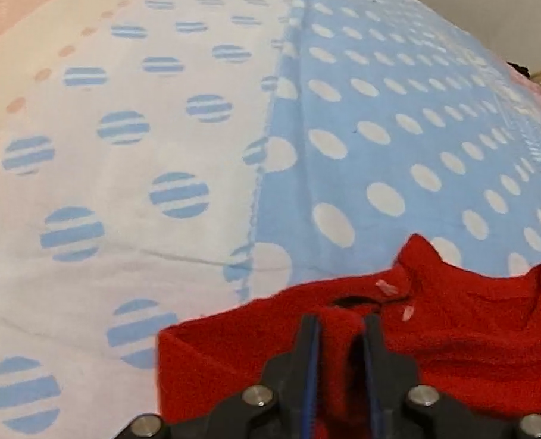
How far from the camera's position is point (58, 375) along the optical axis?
0.366 feet

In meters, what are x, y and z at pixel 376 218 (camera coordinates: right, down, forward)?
(0.066, -0.001, 0.221)

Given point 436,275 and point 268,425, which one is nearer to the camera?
point 268,425

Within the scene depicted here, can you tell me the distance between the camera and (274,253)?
0.580 feet

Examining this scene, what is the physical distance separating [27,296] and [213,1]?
1.086ft

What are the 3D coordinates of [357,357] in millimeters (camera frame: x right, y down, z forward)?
(26, 43, 105)

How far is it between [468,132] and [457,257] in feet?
0.714

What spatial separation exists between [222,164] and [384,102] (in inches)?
7.91

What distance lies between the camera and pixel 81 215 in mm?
154

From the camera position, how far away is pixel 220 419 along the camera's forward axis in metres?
0.069

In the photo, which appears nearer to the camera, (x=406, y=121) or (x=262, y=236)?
(x=262, y=236)

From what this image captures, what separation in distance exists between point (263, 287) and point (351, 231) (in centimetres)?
6.8

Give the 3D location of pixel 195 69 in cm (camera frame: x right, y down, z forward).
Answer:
(-5.8, -10.7, 24.6)

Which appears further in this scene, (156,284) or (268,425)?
(156,284)

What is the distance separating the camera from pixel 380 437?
62mm

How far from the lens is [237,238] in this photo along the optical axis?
0.176 m

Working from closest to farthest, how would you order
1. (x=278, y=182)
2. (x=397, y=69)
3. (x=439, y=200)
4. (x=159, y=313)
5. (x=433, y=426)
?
(x=433, y=426)
(x=159, y=313)
(x=278, y=182)
(x=439, y=200)
(x=397, y=69)

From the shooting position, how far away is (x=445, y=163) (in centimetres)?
30.1

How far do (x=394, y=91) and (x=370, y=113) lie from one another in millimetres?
85

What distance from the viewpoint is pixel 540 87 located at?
1009mm

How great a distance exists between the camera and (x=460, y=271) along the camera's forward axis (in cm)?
21.2

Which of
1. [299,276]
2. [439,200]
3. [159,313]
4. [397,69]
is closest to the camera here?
[159,313]

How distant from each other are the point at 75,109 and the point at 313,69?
0.690ft
